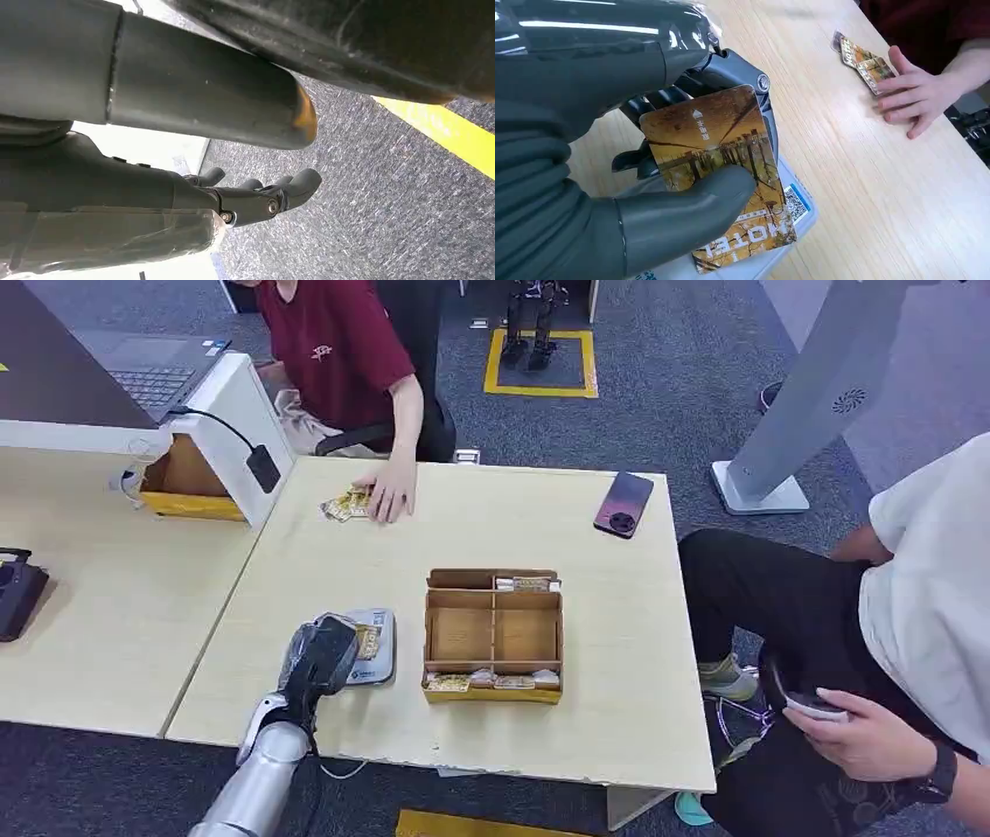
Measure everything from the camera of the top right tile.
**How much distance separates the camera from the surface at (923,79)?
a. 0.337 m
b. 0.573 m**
a.

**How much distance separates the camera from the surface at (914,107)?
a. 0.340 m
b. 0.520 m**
a.

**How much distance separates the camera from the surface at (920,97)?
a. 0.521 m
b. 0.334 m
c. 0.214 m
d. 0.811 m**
b.

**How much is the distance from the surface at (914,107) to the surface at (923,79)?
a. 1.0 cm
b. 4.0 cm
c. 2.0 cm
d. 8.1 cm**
b.

